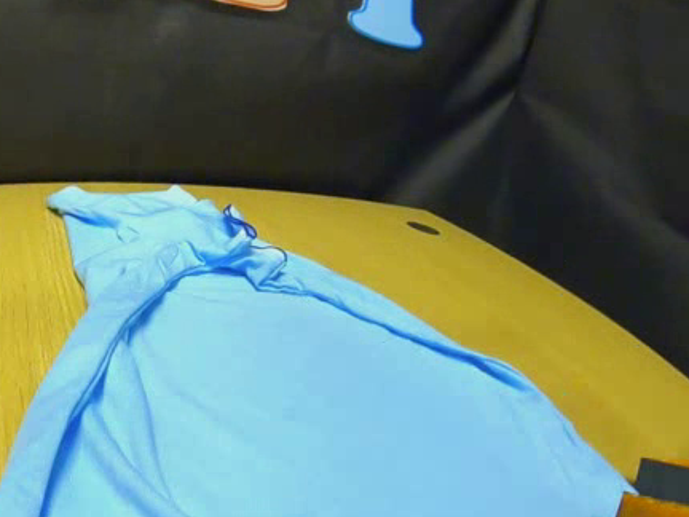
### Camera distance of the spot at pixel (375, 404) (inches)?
10.5 inches

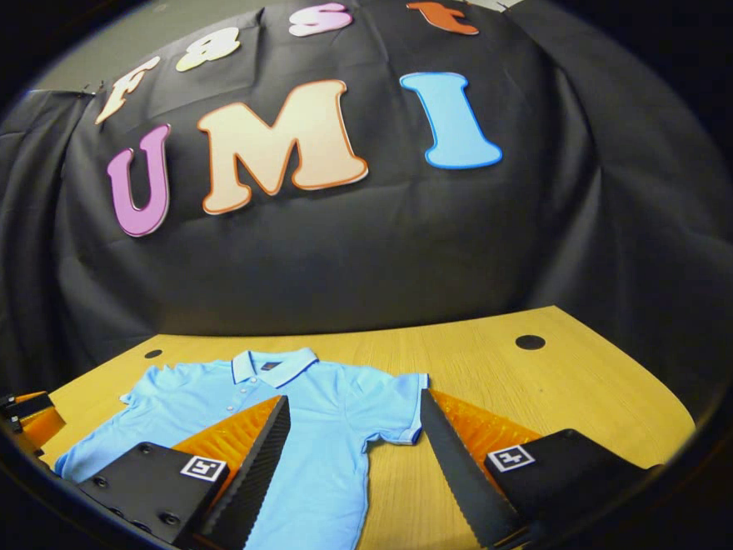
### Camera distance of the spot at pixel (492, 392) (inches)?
11.3 inches

